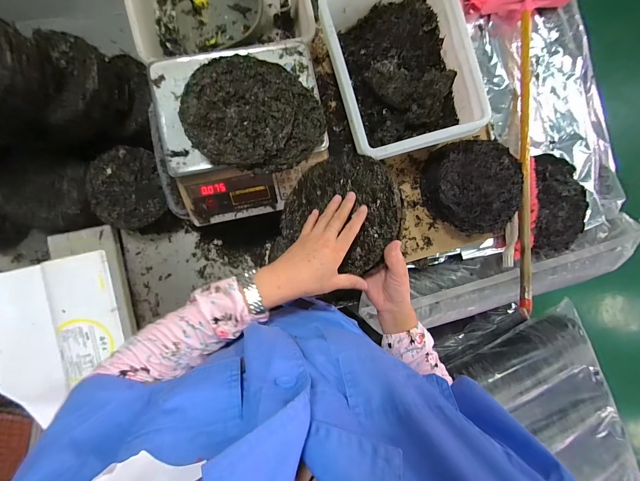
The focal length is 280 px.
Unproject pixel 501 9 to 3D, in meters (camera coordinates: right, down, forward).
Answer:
(0.504, -0.644, 0.794)

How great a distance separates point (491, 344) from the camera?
3.544 ft

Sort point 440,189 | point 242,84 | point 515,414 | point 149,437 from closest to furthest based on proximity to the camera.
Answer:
1. point 149,437
2. point 242,84
3. point 440,189
4. point 515,414

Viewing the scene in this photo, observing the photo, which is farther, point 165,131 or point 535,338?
point 535,338

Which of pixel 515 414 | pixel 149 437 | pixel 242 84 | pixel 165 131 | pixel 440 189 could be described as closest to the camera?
pixel 149 437

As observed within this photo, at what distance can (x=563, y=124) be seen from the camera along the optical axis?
0.79 m

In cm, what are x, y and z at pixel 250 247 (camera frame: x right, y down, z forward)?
(-20.5, 2.1, 84.1)

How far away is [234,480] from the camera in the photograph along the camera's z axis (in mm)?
160

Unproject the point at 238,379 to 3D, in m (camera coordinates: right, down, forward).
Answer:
(-0.074, 0.127, 0.261)

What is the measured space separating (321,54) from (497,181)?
539 mm

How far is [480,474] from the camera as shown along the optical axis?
206mm

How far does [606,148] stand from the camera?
82.6cm

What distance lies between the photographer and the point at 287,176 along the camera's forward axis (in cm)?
63.6

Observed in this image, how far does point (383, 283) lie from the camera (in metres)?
0.46

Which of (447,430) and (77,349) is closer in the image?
(447,430)

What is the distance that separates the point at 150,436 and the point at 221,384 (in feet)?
0.20

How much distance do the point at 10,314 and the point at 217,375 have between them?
885mm

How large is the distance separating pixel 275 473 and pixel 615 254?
107.5 centimetres

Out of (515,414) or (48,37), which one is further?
(515,414)

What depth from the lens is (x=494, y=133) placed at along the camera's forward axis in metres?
0.77

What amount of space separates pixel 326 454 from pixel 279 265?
0.22 m

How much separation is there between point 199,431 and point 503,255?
0.76 meters

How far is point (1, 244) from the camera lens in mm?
764
